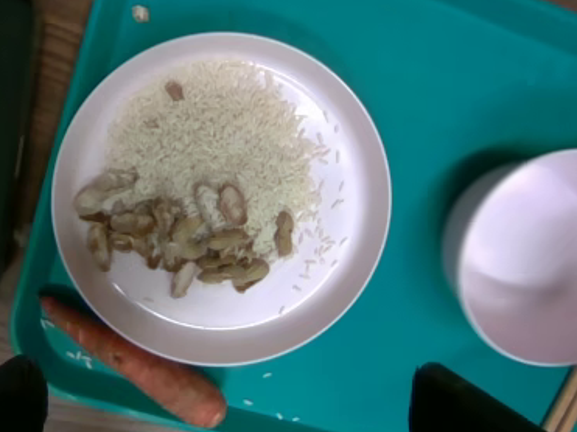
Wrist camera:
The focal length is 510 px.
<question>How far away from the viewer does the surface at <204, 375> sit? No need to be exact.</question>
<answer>Looks like 32 cm.</answer>
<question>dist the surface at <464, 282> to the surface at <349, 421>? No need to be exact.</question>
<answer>The distance is about 12 cm.</answer>
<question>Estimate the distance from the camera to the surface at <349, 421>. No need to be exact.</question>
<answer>The camera is 34 cm from the surface at <349, 421>.</answer>
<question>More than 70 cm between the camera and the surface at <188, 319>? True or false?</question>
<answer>false</answer>
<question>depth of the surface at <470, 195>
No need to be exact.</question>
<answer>Maybe 31 cm.</answer>
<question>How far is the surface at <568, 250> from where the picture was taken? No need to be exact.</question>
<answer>Looks like 32 cm.</answer>
